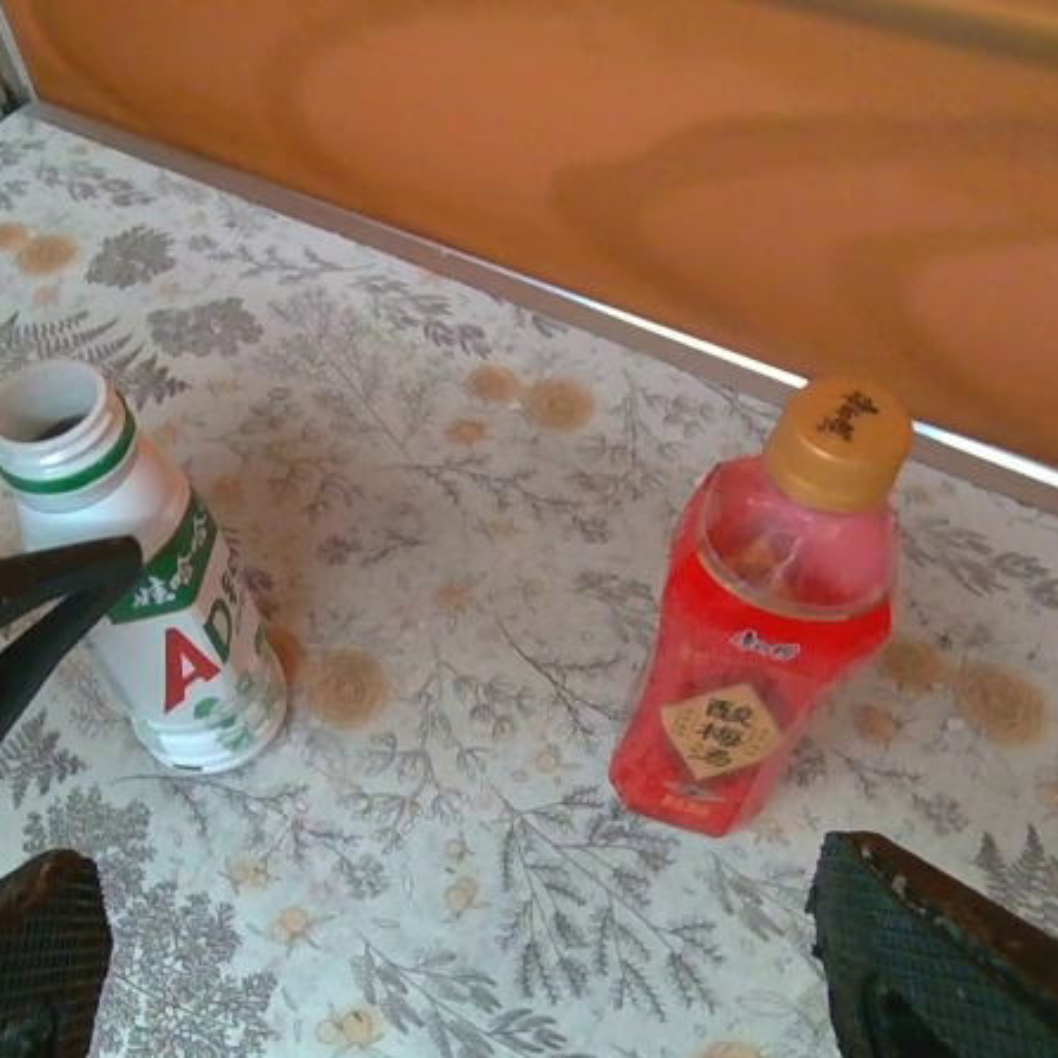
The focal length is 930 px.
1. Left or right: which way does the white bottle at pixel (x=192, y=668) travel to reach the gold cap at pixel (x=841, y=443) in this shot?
Right
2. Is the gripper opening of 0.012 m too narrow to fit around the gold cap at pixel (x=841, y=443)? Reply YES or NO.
YES
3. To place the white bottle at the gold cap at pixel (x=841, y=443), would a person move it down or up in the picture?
Up
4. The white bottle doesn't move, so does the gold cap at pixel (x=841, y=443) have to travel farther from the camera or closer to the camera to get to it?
Farther
